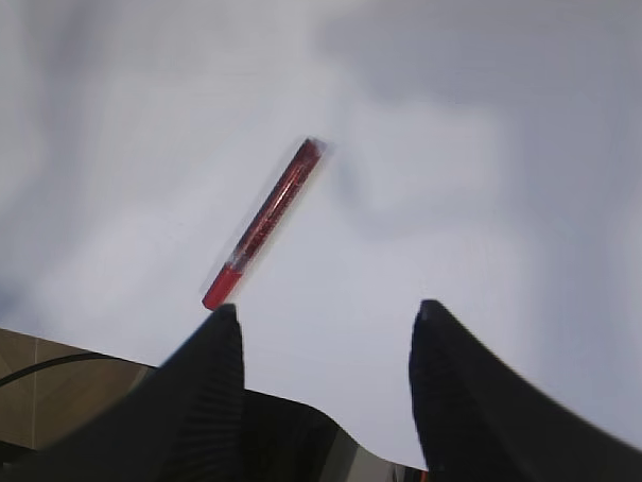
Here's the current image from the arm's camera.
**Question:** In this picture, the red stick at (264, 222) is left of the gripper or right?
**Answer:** left

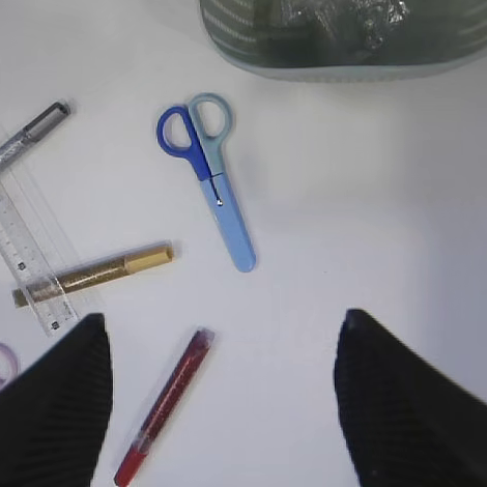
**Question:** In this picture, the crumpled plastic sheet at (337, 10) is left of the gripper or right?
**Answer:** right

